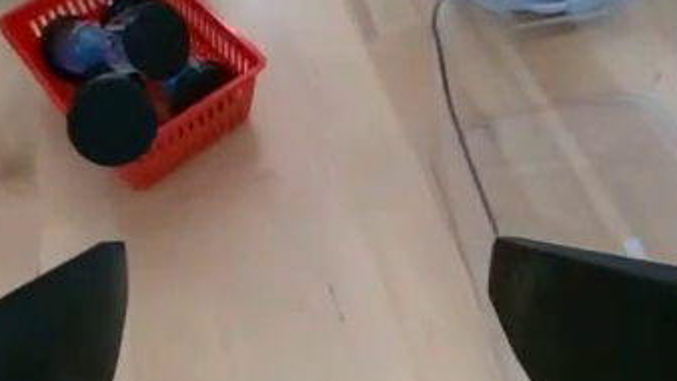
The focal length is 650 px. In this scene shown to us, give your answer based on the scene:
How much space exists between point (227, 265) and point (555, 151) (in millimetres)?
208

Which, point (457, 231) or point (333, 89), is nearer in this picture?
point (457, 231)

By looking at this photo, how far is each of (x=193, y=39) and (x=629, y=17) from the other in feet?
0.969

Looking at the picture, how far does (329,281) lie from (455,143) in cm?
11.9

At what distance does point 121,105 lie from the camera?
0.316 meters

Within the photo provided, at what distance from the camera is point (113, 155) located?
0.322 metres

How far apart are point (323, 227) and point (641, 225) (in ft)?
0.577

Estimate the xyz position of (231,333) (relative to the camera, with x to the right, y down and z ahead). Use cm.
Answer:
(-5.8, 7.7, 35.0)

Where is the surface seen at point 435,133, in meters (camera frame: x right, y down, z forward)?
(0.059, -0.036, 0.416)

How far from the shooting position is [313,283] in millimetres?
365

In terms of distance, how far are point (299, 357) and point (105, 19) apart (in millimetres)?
253

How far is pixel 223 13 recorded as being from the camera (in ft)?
1.548

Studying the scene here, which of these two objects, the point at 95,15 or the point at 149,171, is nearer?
the point at 149,171

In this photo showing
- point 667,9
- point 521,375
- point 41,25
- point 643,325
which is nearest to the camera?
point 643,325

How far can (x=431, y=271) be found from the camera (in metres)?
0.369

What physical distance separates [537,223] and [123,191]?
24.6 cm

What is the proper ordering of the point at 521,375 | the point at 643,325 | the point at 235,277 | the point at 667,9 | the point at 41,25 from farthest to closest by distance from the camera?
the point at 667,9, the point at 41,25, the point at 235,277, the point at 521,375, the point at 643,325

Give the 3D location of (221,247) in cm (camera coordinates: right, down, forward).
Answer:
(-6.9, 3.3, 37.6)

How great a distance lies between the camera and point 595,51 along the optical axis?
1.469 ft

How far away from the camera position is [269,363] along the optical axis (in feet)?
1.123

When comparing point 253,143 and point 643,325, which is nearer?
point 643,325

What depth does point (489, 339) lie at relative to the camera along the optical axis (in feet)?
1.149

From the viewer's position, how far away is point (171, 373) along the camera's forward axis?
339mm
